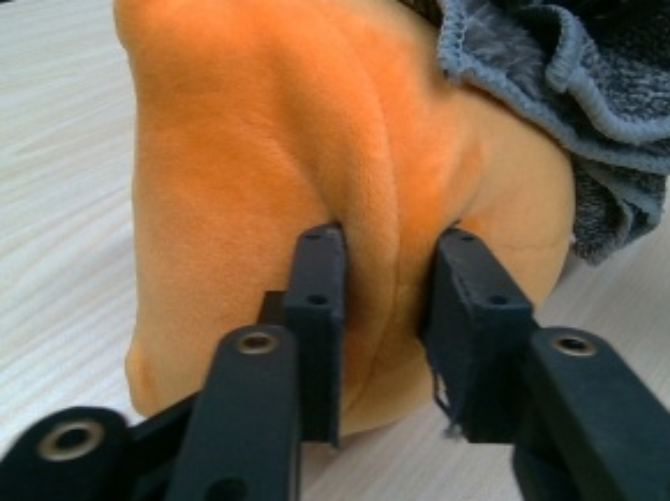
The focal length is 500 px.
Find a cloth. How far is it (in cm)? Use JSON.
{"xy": [643, 98], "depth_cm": 13.3}
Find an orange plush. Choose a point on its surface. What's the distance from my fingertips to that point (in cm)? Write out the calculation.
Where the fingertips would meet: pixel (384, 275), depth ≈ 11.4 cm
Orange plush: pixel (310, 128), depth ≈ 10.9 cm
Forward = object depth - fingertip depth = 10.9 - 11.4 = -0.5 cm
Right of the fingertips ≈ -1.6 cm
Down from the fingertips ≈ -3.2 cm
Total distance = √(forward² + right² + down²) = √((-0.5)² + (-1.6)² + (-3.2)²) = 3.6 cm
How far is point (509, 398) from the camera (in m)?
0.079
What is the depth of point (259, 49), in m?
0.113
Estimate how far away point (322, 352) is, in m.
0.076
